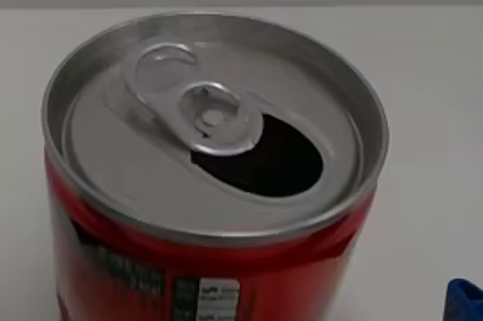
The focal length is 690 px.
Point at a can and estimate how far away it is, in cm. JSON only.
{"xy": [203, 216], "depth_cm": 9.2}
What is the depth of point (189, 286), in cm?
9.3
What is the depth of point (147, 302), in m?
0.10
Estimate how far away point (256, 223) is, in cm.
9.2
